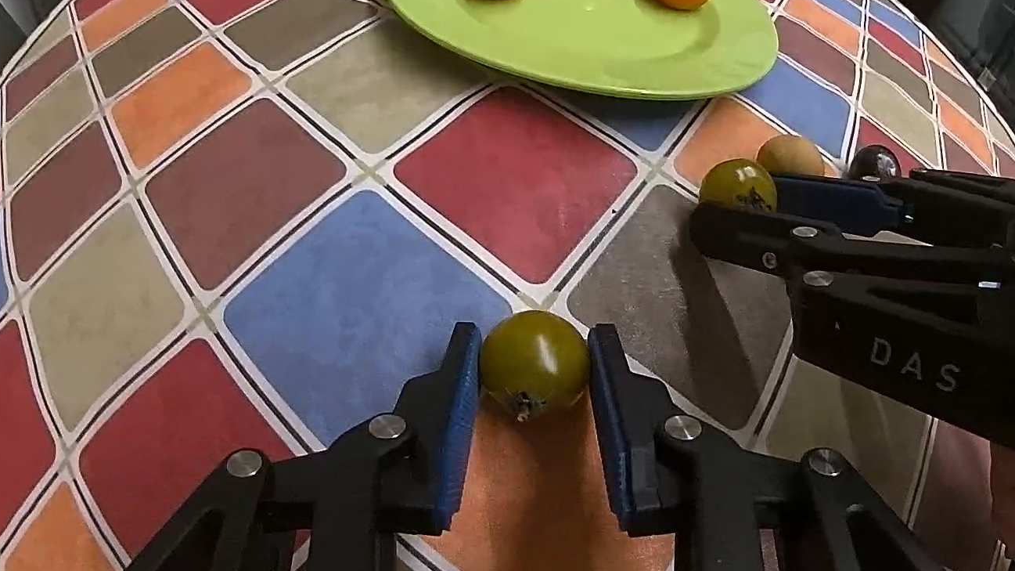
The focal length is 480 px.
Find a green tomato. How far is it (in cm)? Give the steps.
Pixel: (534, 363)
Opposite edges: (518, 312), (547, 412)
Size in the image = √((547 - 518)² + (412 - 312)²) = 104 px
Physical size ≈ 2.4 cm
Distance = focal length × physical size / size in the image = 480 × 2.4 / 104 = 11.1 cm
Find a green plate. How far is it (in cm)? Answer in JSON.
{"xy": [617, 50], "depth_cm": 21.8}
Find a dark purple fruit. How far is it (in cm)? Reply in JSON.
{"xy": [873, 160], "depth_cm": 18.0}
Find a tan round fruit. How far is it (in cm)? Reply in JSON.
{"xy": [791, 154], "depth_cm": 16.6}
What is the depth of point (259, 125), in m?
0.169
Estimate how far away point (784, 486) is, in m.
0.063
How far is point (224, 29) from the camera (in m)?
0.209
